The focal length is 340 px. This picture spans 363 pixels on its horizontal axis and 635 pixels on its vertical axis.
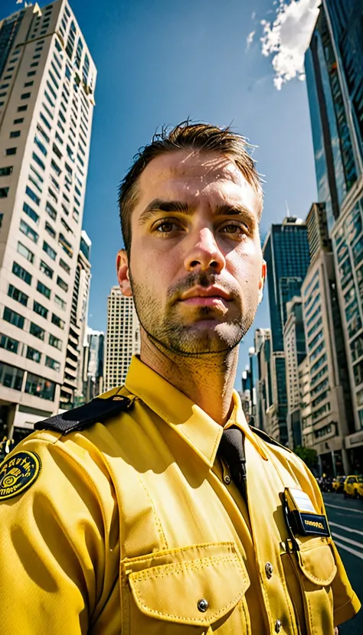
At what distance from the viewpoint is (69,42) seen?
61625mm

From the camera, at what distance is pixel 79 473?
0.98 m

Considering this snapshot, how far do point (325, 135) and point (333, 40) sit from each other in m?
17.1

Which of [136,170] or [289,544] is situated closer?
[289,544]

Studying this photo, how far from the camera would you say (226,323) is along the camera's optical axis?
4.45 feet

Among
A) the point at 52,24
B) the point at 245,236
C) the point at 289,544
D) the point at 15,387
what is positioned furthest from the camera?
the point at 52,24

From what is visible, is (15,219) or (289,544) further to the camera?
(15,219)

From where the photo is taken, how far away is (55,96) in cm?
5266

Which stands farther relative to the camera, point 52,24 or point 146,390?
point 52,24

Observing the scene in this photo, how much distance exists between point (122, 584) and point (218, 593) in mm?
304

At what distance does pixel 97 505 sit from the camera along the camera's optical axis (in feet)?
3.17

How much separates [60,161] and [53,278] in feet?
63.0

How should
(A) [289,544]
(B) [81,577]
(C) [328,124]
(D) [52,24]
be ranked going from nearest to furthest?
(B) [81,577] < (A) [289,544] < (D) [52,24] < (C) [328,124]

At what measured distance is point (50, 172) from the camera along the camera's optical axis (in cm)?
4744

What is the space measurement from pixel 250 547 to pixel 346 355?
66.3 meters

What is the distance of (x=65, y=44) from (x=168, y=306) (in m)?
78.6

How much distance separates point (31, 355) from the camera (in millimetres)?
37906

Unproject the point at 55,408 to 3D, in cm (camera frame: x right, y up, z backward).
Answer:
(-1548, -1125, -4138)

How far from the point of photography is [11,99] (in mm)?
48875

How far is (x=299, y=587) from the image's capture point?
1.29 meters

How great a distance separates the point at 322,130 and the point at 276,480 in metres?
94.1

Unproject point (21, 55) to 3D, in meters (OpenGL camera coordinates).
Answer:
(-26.40, 43.37, -55.66)

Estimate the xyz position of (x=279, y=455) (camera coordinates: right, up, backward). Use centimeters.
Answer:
(54, -76, -186)
